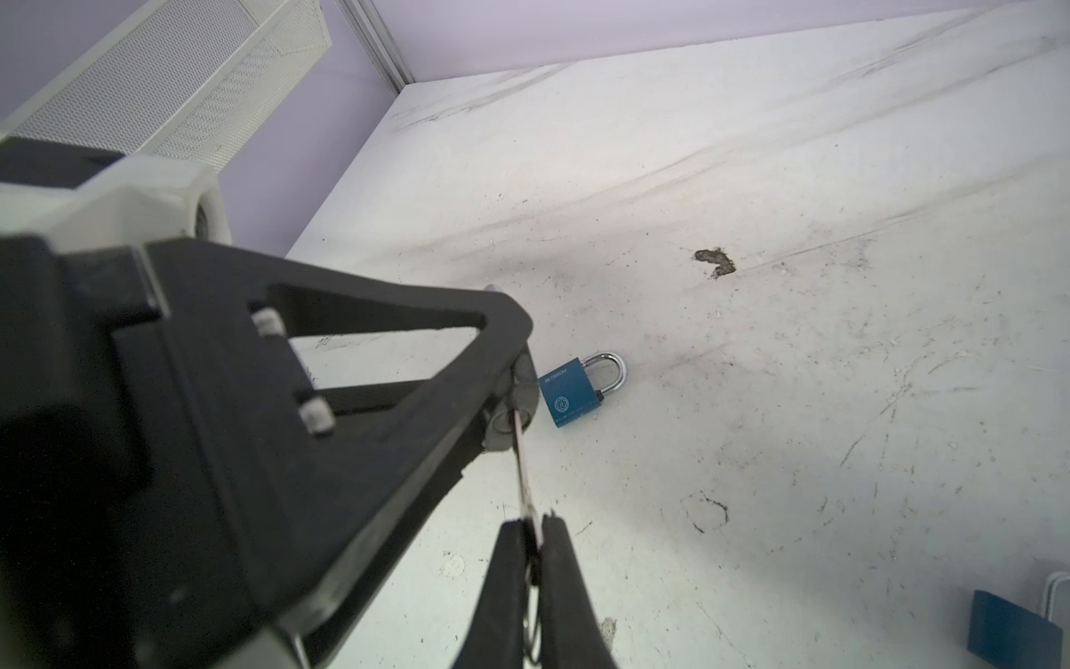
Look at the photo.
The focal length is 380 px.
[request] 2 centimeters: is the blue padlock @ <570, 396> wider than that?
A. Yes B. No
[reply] A
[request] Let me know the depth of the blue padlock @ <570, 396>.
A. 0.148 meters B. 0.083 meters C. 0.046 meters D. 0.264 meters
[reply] D
